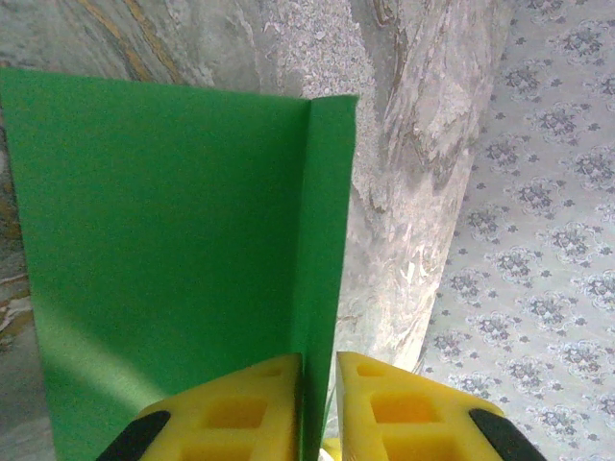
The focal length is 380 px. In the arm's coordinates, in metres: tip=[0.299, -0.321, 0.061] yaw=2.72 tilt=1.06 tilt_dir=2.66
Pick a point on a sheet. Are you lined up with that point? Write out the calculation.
Sheet: pixel (163, 240)
Going straight down, the gripper lands at: (197, 318)
Gap right in the image ~ -0.004 m
Gap up in the image ~ 0.029 m
Image right, in the arm's axes = (cos(yaw), sin(yaw)) = (cos(2.72), sin(2.72)) = (-0.912, 0.409)
Image up, in the arm's axes = (-sin(yaw), cos(yaw)) = (-0.409, -0.912)
Move = gap right * image right + gap up * image up = -0.004 * (-0.912, 0.409) + 0.029 * (-0.409, -0.912) = (-0.008, -0.028) m
Target = tip + move = (0.299, -0.321) + (-0.008, -0.028) = (0.291, -0.349) m
Distance to move = sqrt((-0.008)**2 + (-0.028)**2) = 0.029 m
Lined up (within 0.02 m)? 0.029 >= 0.02, so no
